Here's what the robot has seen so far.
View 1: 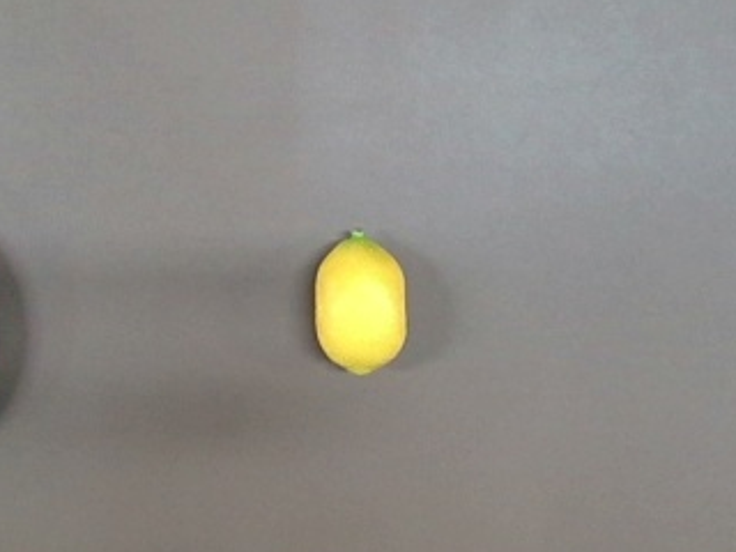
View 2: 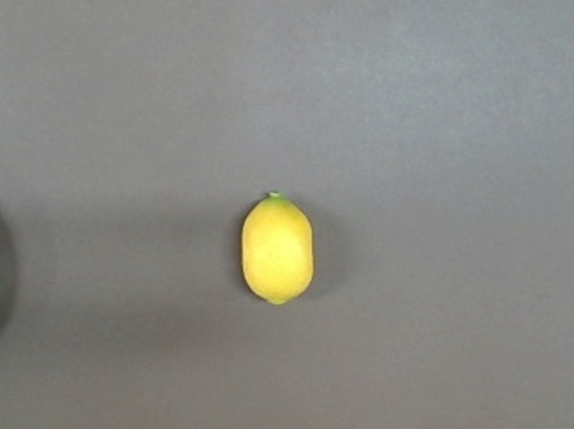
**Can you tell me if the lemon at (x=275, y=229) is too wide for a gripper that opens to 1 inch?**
Yes.

